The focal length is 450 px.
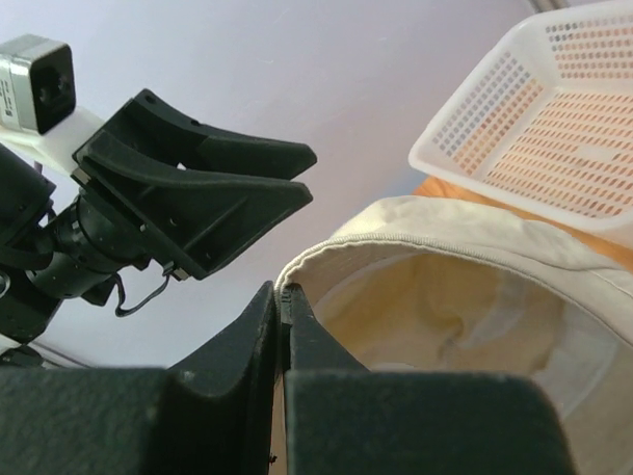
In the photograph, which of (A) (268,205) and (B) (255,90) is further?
(B) (255,90)

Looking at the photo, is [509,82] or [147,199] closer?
[147,199]

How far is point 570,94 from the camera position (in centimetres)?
62.4

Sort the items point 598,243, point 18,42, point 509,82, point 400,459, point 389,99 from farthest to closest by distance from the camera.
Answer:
point 389,99 → point 509,82 → point 598,243 → point 18,42 → point 400,459

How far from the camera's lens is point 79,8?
58.6cm

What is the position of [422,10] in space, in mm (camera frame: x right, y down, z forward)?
(160, -344, 677)

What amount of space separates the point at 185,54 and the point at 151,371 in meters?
0.689

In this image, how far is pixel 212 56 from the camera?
647 millimetres

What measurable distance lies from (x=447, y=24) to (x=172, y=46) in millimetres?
419

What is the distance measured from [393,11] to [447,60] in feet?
0.395

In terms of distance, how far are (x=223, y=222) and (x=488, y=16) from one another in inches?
25.26

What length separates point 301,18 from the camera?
64.8 cm

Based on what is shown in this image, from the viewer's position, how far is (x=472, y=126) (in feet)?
2.127

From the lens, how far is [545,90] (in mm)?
650

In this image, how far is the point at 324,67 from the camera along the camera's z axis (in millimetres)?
686

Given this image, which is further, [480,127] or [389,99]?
[389,99]

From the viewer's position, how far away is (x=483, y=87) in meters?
0.640

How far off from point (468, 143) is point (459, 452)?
0.672m

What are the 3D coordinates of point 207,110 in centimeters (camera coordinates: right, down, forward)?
(-16.8, -19.6, 68.1)

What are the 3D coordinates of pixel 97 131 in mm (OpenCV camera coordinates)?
(-129, -62, 257)

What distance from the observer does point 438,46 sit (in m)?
0.706

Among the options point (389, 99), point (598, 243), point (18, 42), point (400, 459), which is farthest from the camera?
point (389, 99)

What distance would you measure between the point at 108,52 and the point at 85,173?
1.546 feet
